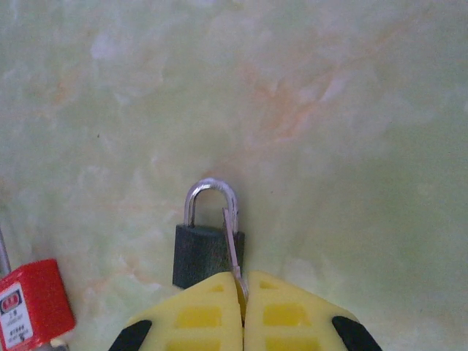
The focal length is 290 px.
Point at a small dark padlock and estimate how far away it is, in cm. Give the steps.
Position in the image: (200, 250)
Opposite edges: (176, 231), (244, 236)
Span in the image = √((244 - 176)² + (236 - 231)²) = 68 px
Actual span ≈ 3.1 cm
Distance = focal length · actual span / span in the image = 290 · 3.1 / 68 = 13.2 cm
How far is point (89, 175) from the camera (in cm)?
16.8
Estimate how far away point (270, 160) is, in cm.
12.4
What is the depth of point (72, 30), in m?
0.177
